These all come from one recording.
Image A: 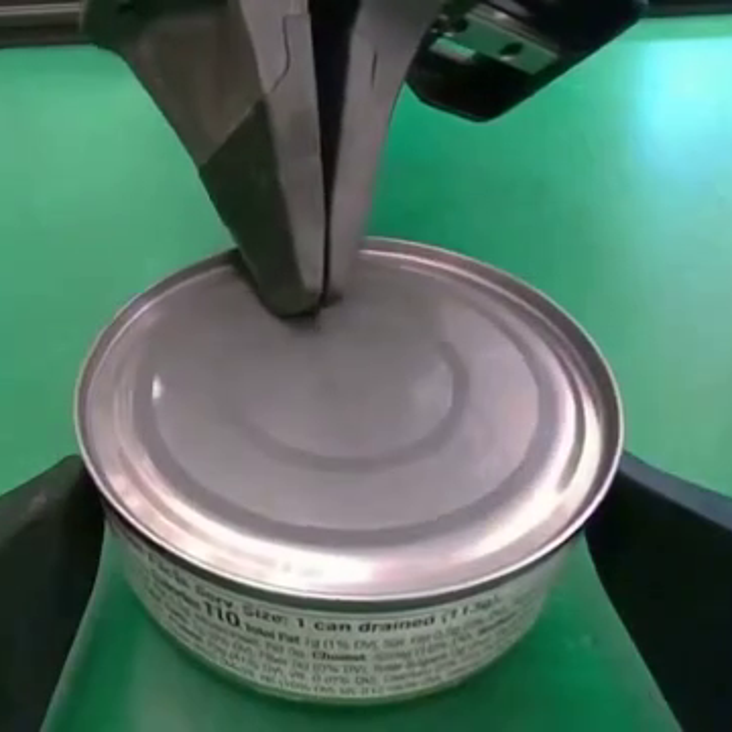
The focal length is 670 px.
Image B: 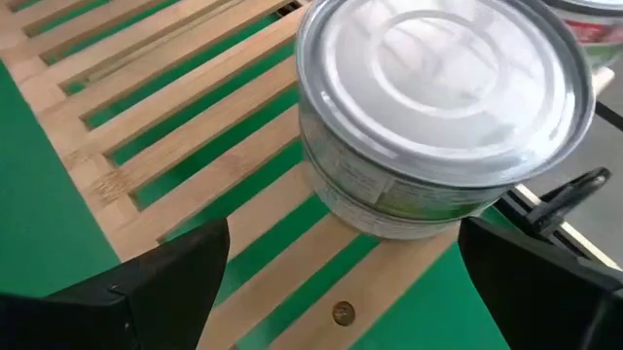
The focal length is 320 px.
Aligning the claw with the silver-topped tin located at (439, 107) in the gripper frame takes 3 cm right and 4 cm up.
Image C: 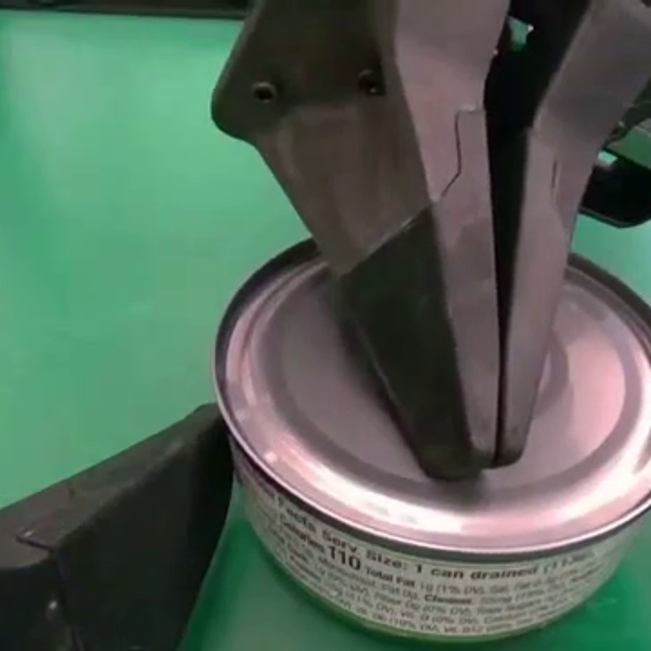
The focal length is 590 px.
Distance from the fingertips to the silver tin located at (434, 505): 3 cm.
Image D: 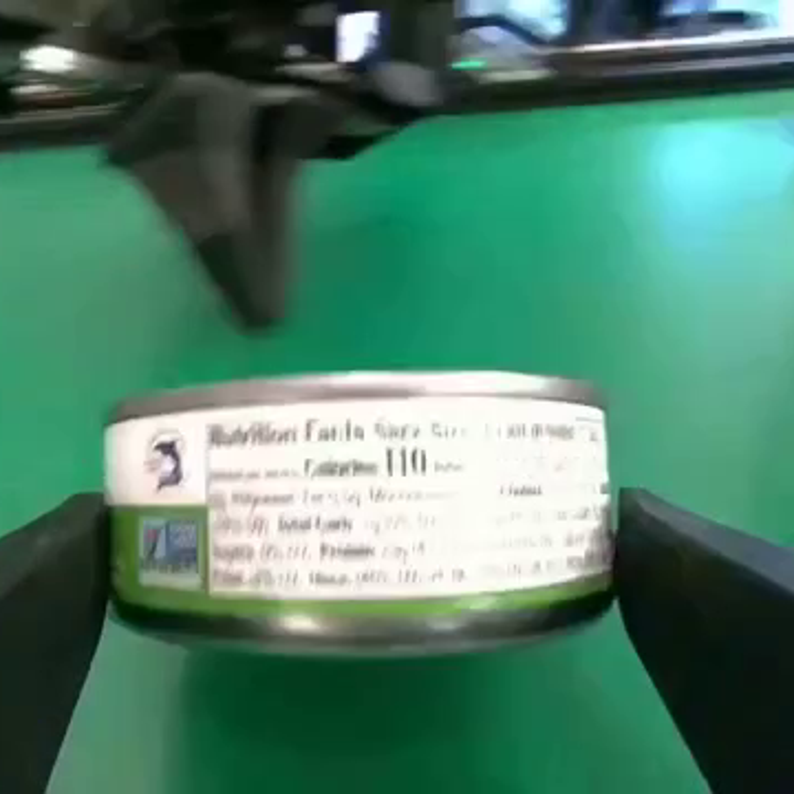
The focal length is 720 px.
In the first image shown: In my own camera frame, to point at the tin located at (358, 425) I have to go up.
